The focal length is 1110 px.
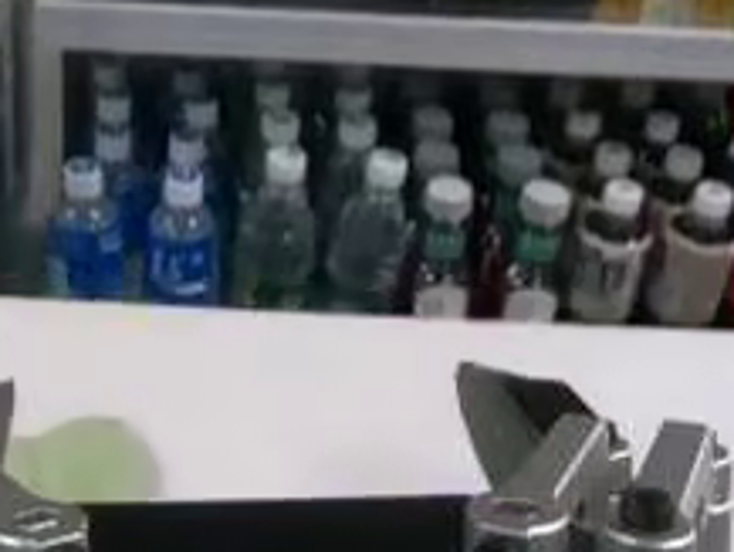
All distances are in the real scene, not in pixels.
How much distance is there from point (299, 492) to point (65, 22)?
556 millimetres

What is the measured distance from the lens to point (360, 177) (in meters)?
0.945

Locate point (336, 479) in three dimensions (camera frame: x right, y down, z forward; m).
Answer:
(-0.010, 0.059, 0.335)

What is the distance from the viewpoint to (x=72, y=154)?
97.0 centimetres

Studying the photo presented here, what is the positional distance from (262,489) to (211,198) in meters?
0.650

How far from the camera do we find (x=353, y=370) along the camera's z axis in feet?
1.239

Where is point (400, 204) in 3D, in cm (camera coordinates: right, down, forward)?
(2.6, -6.2, 96.2)

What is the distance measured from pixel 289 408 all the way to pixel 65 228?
593 mm

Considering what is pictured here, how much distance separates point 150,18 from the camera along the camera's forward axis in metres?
0.797

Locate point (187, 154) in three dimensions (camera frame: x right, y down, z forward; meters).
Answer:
(-0.158, -0.106, 0.954)

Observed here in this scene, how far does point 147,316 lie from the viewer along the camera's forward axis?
38.3 cm

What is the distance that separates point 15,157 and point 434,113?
1.319ft

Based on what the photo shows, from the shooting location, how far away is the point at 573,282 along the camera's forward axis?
0.967 meters

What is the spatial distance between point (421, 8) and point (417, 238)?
0.674 feet

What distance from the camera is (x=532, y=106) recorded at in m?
1.107

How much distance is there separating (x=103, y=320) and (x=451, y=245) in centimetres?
59.1

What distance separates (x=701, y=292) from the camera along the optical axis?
97.6 centimetres

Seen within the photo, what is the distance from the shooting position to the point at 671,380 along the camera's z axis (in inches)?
15.64
